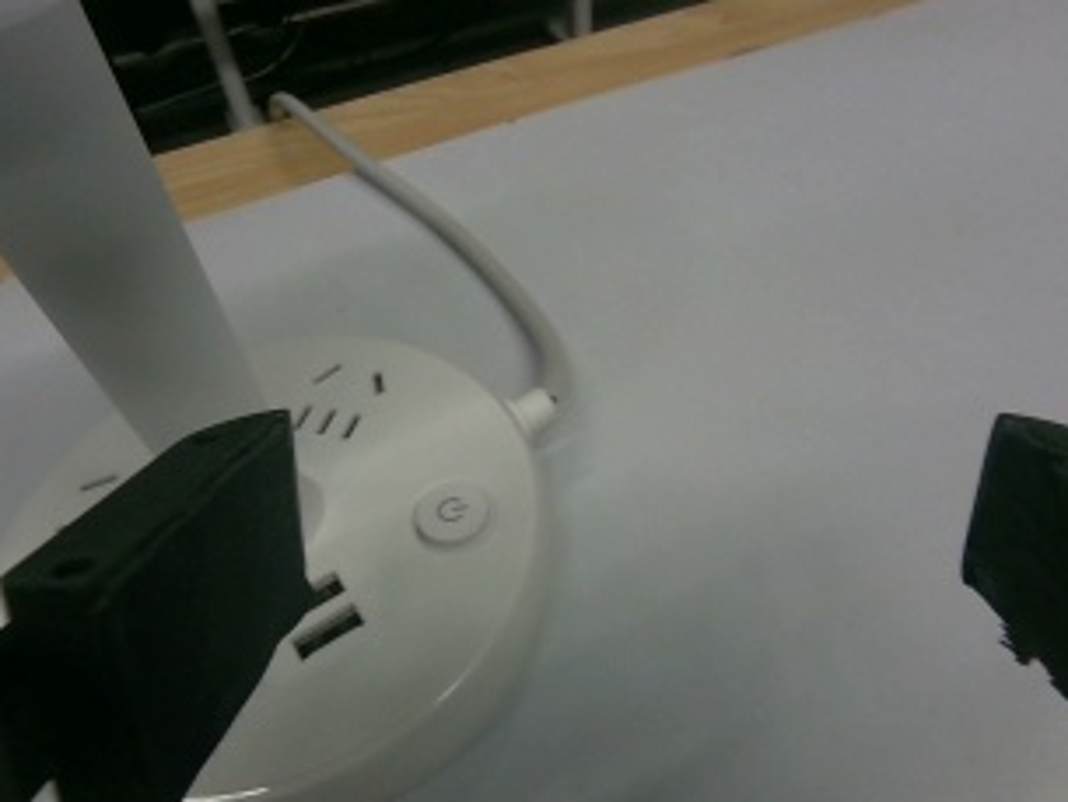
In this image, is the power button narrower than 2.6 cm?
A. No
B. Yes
B
